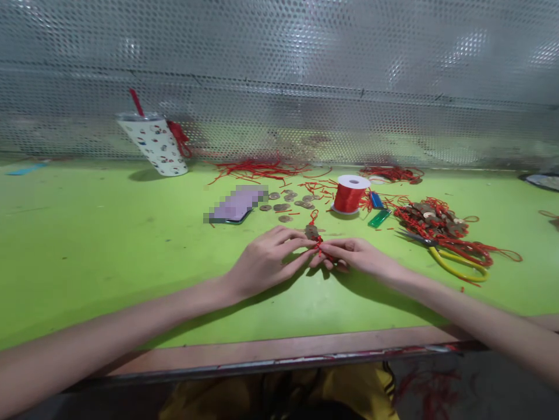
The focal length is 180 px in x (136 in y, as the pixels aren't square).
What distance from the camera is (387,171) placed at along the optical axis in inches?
21.64

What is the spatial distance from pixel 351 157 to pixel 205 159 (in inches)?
20.95

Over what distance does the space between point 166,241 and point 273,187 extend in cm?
27.6

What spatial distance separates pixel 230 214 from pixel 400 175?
53.9 centimetres

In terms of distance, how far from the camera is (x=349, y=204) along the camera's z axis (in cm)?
38.9

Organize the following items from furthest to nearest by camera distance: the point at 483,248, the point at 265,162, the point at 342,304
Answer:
the point at 265,162 → the point at 483,248 → the point at 342,304

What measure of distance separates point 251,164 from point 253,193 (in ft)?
0.740

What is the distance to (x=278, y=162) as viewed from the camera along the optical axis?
62.9 cm

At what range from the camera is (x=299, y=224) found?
37.6cm

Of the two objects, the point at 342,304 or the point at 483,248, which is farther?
the point at 483,248

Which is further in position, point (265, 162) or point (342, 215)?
point (265, 162)

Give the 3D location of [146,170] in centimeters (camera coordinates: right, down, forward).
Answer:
(-37.2, -15.0, 61.5)

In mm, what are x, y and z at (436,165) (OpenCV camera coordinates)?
(639, -245, 641)

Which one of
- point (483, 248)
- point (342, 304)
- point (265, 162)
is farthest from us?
point (265, 162)

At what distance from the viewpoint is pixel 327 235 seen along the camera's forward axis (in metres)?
0.347

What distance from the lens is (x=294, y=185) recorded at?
0.517 meters

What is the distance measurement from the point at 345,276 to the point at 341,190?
218 mm

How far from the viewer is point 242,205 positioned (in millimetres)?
430

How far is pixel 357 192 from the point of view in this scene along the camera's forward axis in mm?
359

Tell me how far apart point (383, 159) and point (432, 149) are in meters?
0.340

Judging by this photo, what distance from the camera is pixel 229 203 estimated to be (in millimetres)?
435

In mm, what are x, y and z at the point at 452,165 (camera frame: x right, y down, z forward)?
(704, -242, 629)
